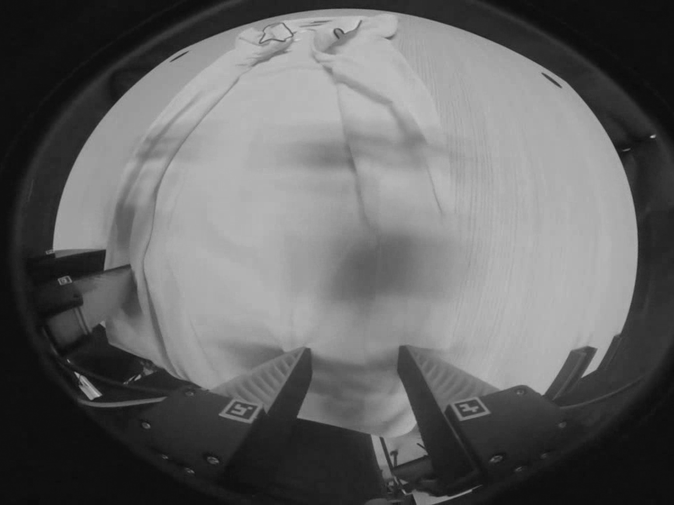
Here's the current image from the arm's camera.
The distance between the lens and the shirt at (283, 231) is 0.129 metres.
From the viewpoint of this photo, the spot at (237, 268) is 0.130 metres away.
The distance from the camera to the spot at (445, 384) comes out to 0.081 metres.
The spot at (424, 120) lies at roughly 0.129 metres from the camera.
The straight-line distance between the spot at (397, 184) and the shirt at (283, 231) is 0.075 metres.
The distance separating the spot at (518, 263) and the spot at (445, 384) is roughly 0.105 metres.
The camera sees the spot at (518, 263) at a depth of 0.118 metres.
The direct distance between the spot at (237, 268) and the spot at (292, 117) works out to 0.122 metres.
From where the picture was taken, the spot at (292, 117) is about 0.131 metres away.
